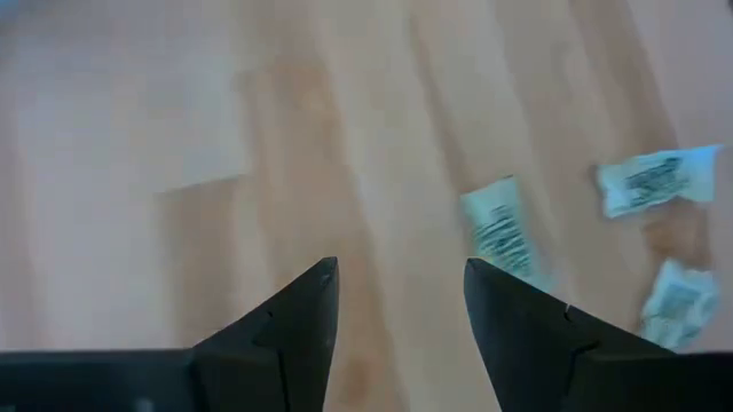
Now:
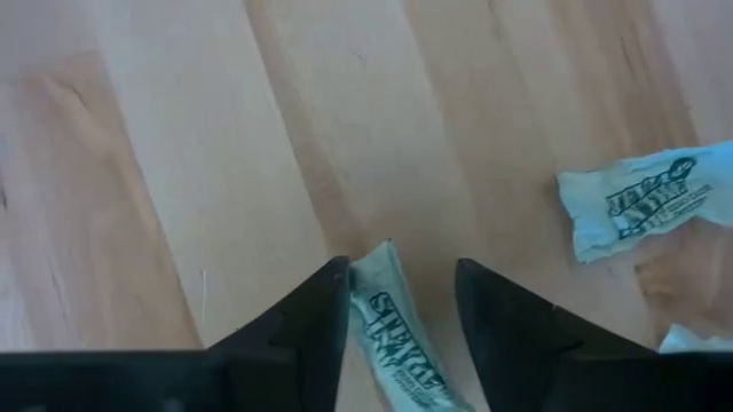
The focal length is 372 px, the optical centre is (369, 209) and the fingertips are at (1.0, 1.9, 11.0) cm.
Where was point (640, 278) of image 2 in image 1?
[646, 235]
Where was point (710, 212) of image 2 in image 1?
[686, 193]
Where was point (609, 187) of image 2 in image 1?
[627, 172]
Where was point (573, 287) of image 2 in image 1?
[603, 236]
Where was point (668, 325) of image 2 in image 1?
[664, 257]
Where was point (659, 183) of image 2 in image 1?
[657, 174]
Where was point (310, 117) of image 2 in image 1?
[451, 115]
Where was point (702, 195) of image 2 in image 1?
[683, 183]
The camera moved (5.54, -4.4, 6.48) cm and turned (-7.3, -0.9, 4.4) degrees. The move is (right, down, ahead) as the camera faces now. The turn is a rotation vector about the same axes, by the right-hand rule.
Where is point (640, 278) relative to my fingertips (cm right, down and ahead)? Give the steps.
In image 1: (646, 235)
Lens distortion: small
Corrected for the turn = (646, 235) rotated by (7.3, 0.9, -4.4) degrees = (655, 166)
Shift in y = 166 - 278 = -112 px
Pixels from centre = 166 - 209 = -43 px
Depth = (focal length * move down - pixels from centre * move ahead) / shift = (372 * (-4.4) - (-43) * 6.48) / (-112) = (-1636.8 - (-278.64)) / (-112) = -1358.16 / (-112) = 12.1 cm
Right of the camera = (x - centre x) * depth / focal length = (640 - 369) * 12.1 / 372 = 8.8 cm
Down from the camera = (y - centre y) * depth / focal length = (278 - 209) * 12.1 / 372 = 2.2 cm
Offset = (right, down, depth) - fingertips = (8.8, 2.2, 12.1) - (1.0, 1.9, 11.0) = (7.8, 0.3, 1.1) cm
Between the fingers? no
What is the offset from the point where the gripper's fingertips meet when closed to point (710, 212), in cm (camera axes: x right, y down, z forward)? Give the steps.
In image 1: (686, 193)
Lens distortion: small
Corrected for the turn = (686, 193) rotated by (7.3, 0.9, -4.4) degrees = (698, 119)
Shift in y = 119 - 212 = -93 px
Pixels from centre = 119 - 209 = -90 px
Depth = (focal length * move down - pixels from centre * move ahead) / shift = (372 * (-4.4) - (-90) * 6.48) / (-93) = (-1636.8 - (-583.2)) / (-93) = -1053.6 / (-93) = 11.3 cm
Right of the camera = (x - centre x) * depth / focal length = (710 - 369) * 11.3 / 372 = 10.4 cm
Down from the camera = (y - centre y) * depth / focal length = (212 - 209) * 11.3 / 372 = 0.1 cm
Offset = (right, down, depth) - fingertips = (10.4, 0.1, 11.3) - (1.0, 1.9, 11.0) = (9.4, -1.8, 0.3) cm
Between the fingers? no
